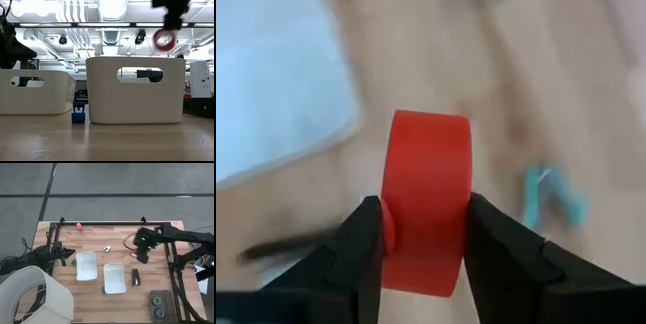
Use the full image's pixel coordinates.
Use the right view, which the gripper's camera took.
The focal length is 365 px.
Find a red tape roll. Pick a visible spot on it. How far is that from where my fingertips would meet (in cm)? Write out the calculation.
Where the fingertips would meet: pixel (429, 216), depth ≈ 10.9 cm
Red tape roll: pixel (427, 196), depth ≈ 11.1 cm
Forward = object depth - fingertip depth = 11.1 - 10.9 = 0.2 cm
Right of the fingertips ≈ -0.1 cm
Down from the fingertips ≈ -0.5 cm
Straight-line distance = √(forward² + right² + down²) = √(0.2² + (-0.1)² + (-0.5)²) = 0.5 cm
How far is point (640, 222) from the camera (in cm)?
30.2
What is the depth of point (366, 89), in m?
0.33
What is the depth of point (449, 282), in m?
0.12
